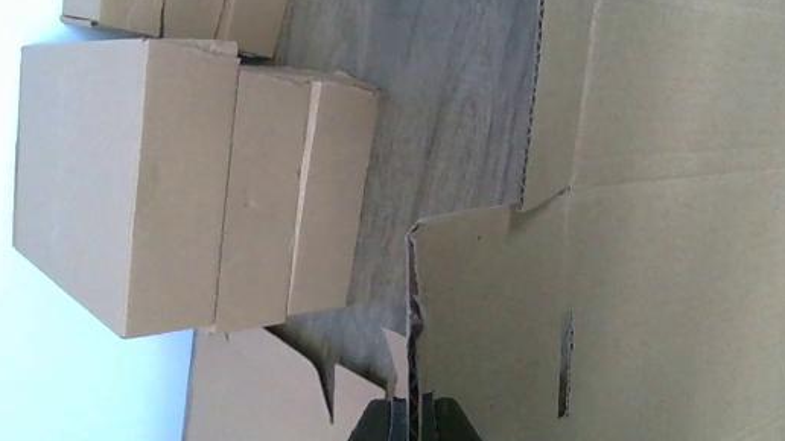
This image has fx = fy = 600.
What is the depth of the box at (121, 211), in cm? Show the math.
Real size ≈ 17.8 cm
Opposite edges: (115, 330), (130, 40)
Size in the image = √((130 − 115)² + (330 − 40)²) = 290 px
Depth = focal length × real size ÷ size in the image = 600 × 17.8 ÷ 290 = 36.8 cm
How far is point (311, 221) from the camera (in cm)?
45.4
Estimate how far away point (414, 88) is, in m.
0.449
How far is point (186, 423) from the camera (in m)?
0.701
